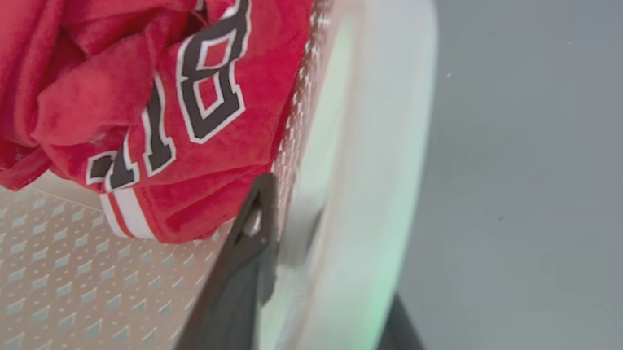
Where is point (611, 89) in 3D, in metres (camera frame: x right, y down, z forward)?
(0.152, -0.044, 0.208)

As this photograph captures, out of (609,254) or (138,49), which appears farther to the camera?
(609,254)

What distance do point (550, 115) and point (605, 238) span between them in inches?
3.21

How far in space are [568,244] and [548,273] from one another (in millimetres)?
21

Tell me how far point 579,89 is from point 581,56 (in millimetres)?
16

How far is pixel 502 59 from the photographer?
0.680 feet

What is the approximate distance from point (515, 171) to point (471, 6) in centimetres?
9.2

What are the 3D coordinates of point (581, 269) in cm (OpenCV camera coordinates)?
(15.7, 5.5, 24.1)

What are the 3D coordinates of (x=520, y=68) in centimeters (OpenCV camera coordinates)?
(10.6, -5.4, 20.8)

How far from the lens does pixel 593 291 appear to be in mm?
244

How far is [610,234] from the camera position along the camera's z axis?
9.24 inches

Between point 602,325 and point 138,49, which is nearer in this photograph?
point 138,49

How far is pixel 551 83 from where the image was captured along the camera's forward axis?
21.0 cm

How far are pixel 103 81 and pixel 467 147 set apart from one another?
0.183 metres

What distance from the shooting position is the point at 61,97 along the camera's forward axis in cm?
14.3

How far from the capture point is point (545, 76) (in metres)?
0.208

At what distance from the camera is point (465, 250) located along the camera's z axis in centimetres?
24.6

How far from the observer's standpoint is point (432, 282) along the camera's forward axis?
0.832ft

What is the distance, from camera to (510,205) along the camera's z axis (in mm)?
234

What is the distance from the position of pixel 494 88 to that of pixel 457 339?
0.156 m
